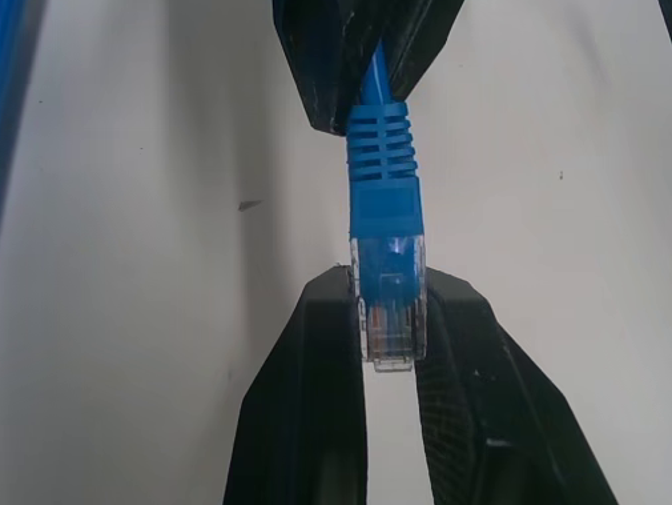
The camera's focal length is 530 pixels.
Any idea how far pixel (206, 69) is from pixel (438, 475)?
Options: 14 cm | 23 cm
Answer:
14 cm
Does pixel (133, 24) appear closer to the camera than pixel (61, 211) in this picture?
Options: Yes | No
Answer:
No
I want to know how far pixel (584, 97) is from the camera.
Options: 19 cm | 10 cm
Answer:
19 cm
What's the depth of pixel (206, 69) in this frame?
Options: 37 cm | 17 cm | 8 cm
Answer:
17 cm
